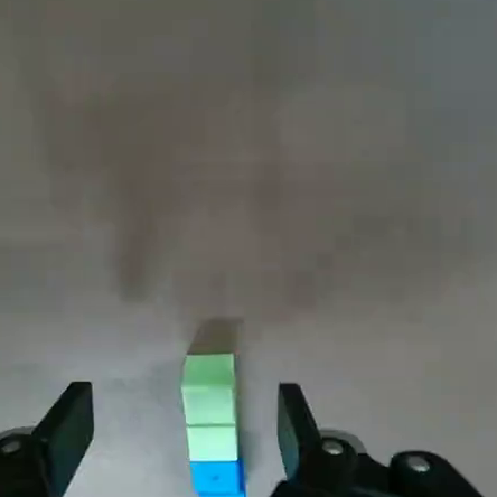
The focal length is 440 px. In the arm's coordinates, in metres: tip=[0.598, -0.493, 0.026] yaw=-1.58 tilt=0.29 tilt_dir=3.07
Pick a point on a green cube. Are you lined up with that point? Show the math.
Green cube: at (211, 399)
Spot straight below the gripper: (188, 390)
Offset right in the picture ≈ 0.009 m
Offset up in the picture ≈ -0.003 m
Picture right, in the arm's axes = (cos(yaw), sin(yaw)) = (cos(-1.58), sin(-1.58)) = (-0.009, -1.000)
Picture up, in the arm's axes = (-sin(yaw), cos(yaw)) = (1.000, -0.009)
Move = offset right × picture right + offset up × picture up = 0.009 × (-0.009, -1.000) + (-0.003) × (1.000, -0.009) = (-0.003, -0.009) m
Target = tip + move = (0.598, -0.493) + (-0.003, -0.009) = (0.595, -0.502) m
Length of the move = √((-0.003)² + (-0.009)²) = 0.009 m
Lined up (within 0.02 m)? 0.009 < 0.02, so yes
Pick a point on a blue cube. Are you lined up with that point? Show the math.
Blue cube: at (217, 480)
Spot straight below the gripper: (188, 390)
Offset right in the picture ≈ 0.011 m
Offset up in the picture ≈ -0.047 m
Picture right, in the arm's axes = (cos(yaw), sin(yaw)) = (cos(-1.58), sin(-1.58)) = (-0.009, -1.000)
Picture up, in the arm's axes = (-sin(yaw), cos(yaw)) = (1.000, -0.009)
Move = offset right × picture right + offset up × picture up = 0.011 × (-0.009, -1.000) + (-0.047) × (1.000, -0.009) = (-0.047, -0.011) m
Target = tip + move = (0.598, -0.493) + (-0.047, -0.011) = (0.551, -0.504) m
Length of the move = √((-0.047)² + (-0.011)²) = 0.048 m
Lined up (within 0.02 m)? 0.048 ≥ 0.02, so no
